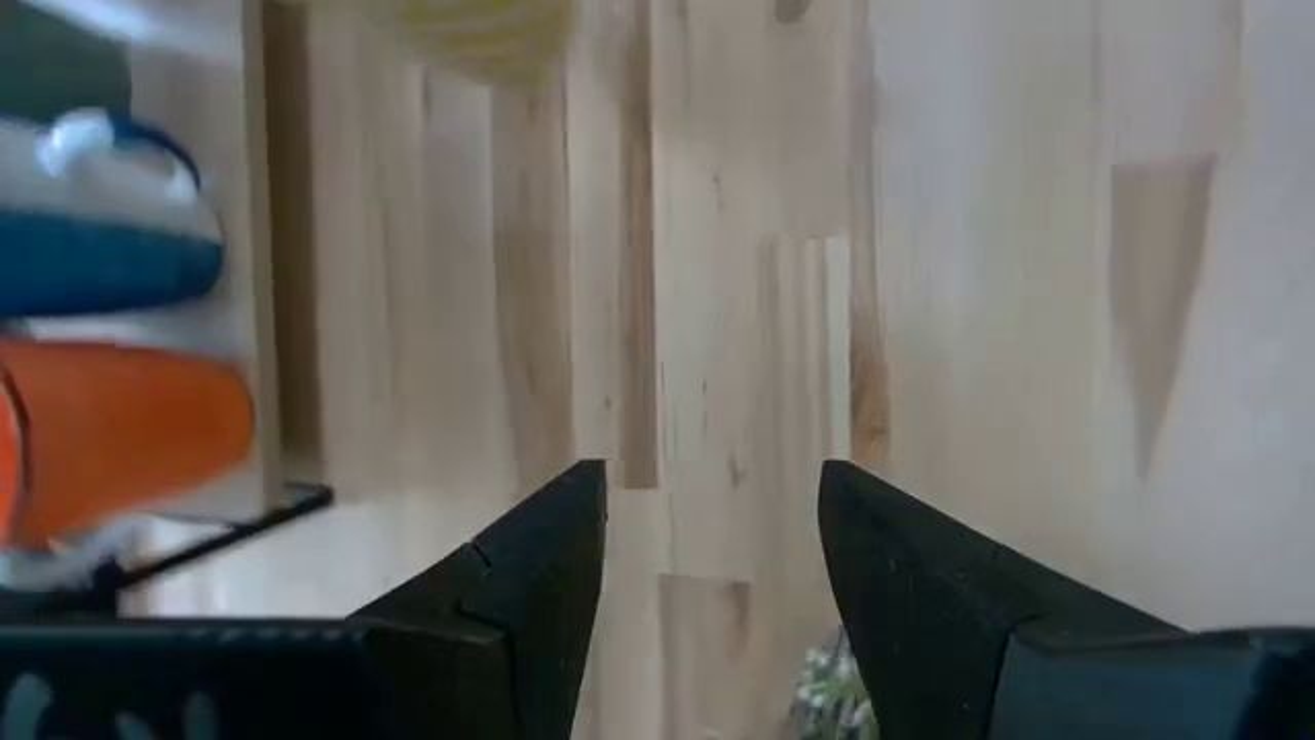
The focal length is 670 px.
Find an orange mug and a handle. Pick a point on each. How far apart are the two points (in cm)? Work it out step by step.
Orange mug: pixel (126, 418), depth ≈ 27.9 cm
Handle: pixel (89, 132), depth ≈ 26.1 cm
Difference across the image ≈ 11.4 cm
Depth difference = 27.9 - 26.1 = 1.8 cm
Straight-line distance = sqrt(difference across the image^2 + depth difference^2) = sqrt(11.4^2 + 1.8^2) = 11.5 cm
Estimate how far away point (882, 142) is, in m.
0.272
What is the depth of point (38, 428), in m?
0.248
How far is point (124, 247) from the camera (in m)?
0.292
